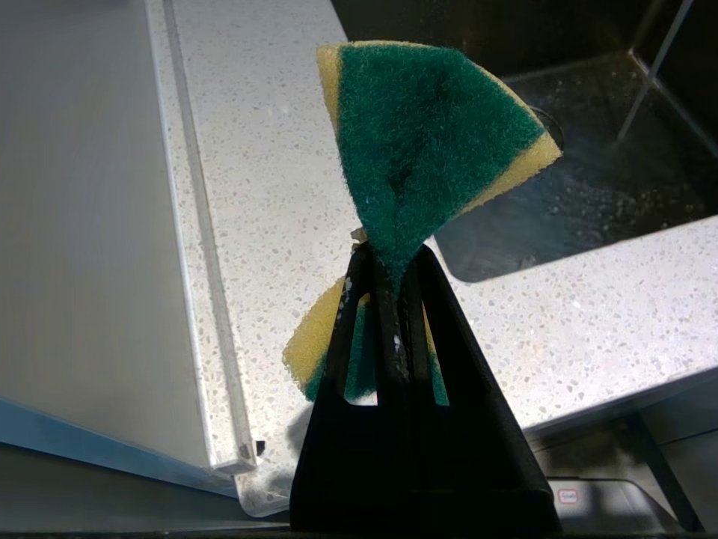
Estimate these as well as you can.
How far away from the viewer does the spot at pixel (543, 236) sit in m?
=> 0.629 meters
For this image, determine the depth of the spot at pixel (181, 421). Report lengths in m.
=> 0.220 meters
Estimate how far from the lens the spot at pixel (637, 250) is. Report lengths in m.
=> 0.355 meters
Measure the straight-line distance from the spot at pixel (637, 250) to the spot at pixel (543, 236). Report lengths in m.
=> 0.278 meters
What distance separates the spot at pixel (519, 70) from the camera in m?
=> 0.734 meters
